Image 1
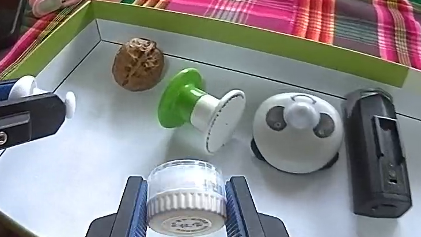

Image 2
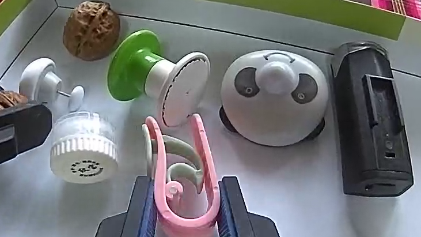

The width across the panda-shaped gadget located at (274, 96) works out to 0.045 m.
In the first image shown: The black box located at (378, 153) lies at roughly 0.141 m from the camera.
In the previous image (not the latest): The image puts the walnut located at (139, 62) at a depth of 0.194 m.
